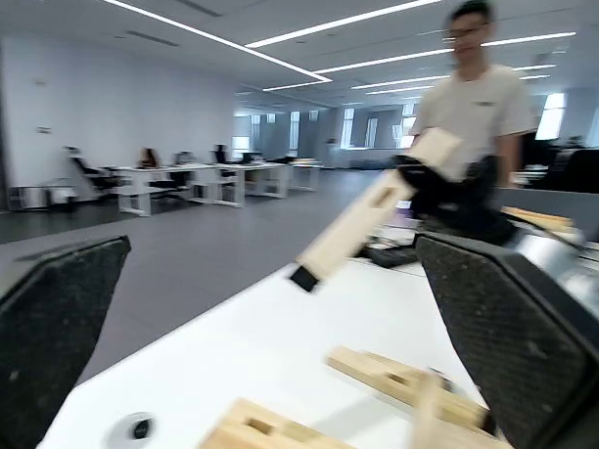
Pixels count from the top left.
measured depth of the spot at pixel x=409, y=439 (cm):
35.9
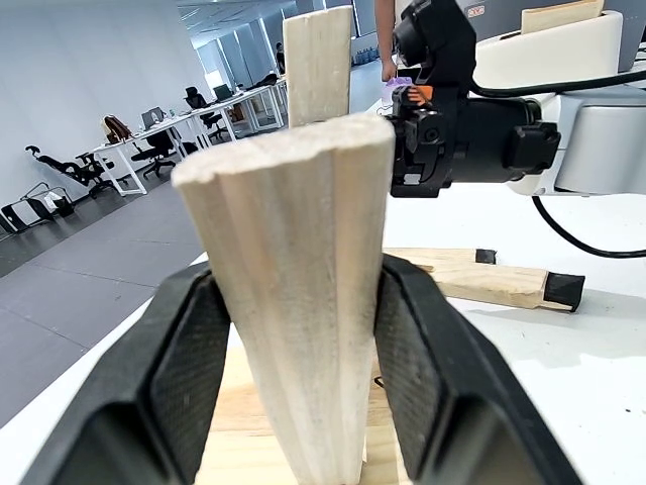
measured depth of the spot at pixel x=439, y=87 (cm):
18.0
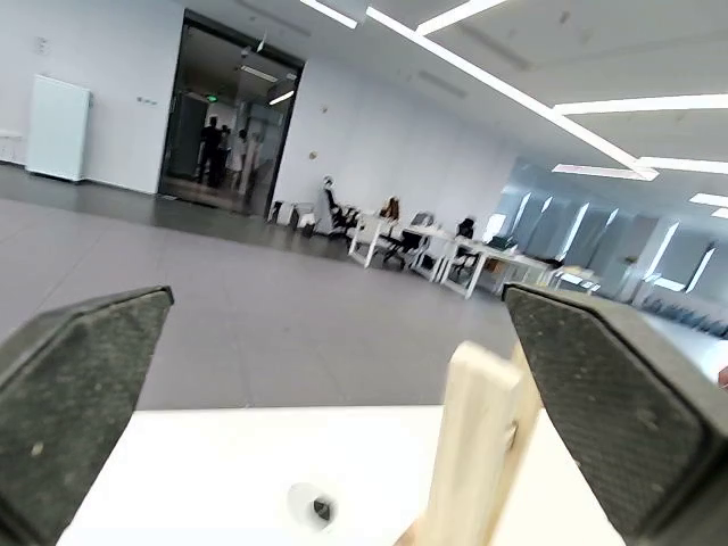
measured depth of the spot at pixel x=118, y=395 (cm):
7.6
